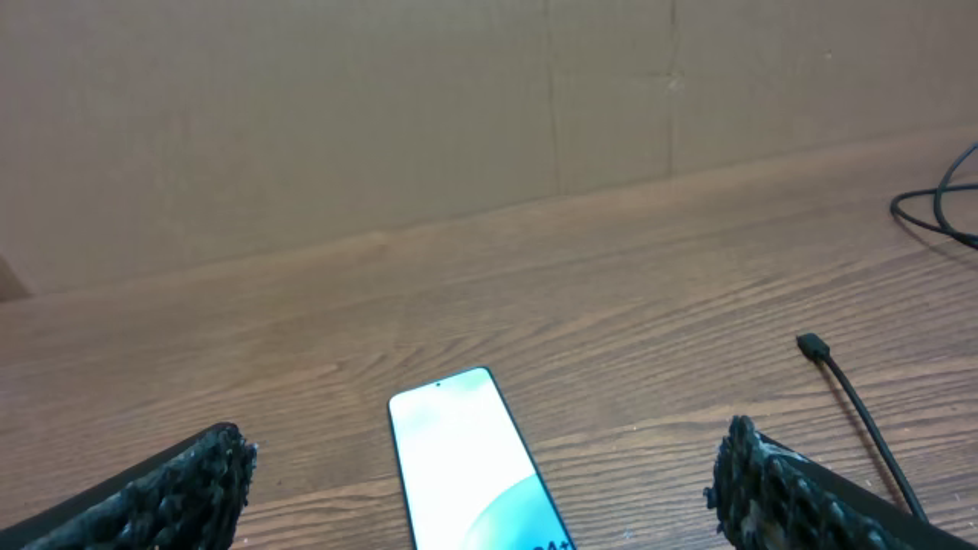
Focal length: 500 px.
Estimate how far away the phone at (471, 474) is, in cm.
28.2
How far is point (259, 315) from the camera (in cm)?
49.3
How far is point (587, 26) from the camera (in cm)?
54.8
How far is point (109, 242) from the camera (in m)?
0.594
